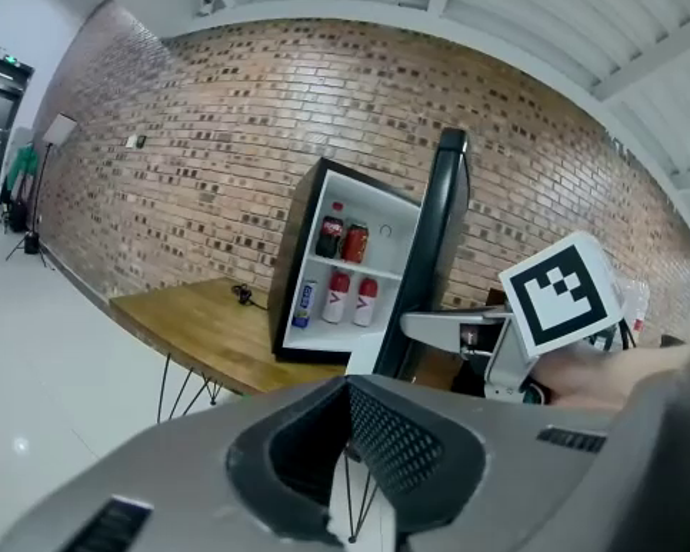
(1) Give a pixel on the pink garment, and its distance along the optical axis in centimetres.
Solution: no pink garment in this image
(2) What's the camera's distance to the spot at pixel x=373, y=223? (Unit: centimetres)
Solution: 74 cm
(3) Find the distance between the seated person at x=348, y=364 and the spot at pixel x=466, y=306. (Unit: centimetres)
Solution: not visible
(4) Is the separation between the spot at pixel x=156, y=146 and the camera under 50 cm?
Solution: no
